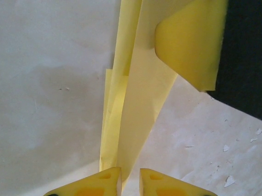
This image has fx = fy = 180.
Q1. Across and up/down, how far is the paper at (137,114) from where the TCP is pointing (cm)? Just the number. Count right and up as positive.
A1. [+0, +2]

